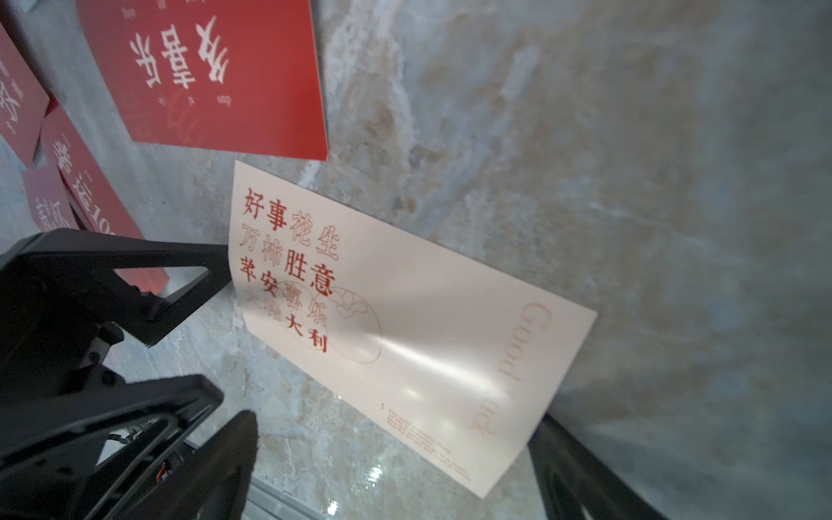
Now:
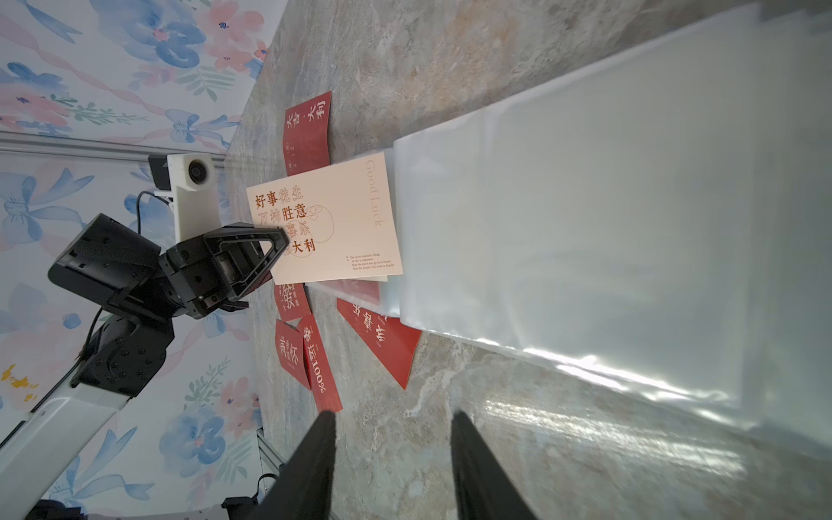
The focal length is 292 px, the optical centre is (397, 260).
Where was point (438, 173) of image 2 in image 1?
out of view
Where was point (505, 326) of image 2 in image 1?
out of view
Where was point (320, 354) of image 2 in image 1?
[98, 186]
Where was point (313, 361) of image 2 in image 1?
[92, 207]
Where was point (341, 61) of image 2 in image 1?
out of view
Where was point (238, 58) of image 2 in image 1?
out of view
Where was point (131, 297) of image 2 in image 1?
out of view
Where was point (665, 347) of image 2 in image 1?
out of view
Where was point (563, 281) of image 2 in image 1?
out of view
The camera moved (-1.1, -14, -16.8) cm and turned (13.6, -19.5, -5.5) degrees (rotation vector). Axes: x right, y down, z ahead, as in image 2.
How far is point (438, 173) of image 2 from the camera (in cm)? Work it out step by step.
In image 1: out of view, so can't triangulate
Depth by eye ≈ 21.1 cm
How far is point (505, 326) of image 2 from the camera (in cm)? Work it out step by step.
In image 1: out of view, so can't triangulate
Depth by eye ≈ 18.7 cm
